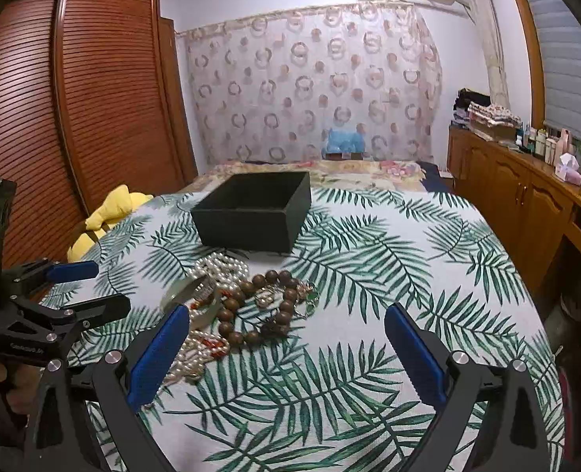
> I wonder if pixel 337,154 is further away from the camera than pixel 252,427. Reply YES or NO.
YES.
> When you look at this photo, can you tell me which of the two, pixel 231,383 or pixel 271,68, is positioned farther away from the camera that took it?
pixel 271,68
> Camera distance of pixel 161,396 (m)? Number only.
0.14
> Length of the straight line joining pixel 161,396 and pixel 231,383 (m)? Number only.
0.06
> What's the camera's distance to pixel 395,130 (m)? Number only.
1.82
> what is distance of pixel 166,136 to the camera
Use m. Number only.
1.24
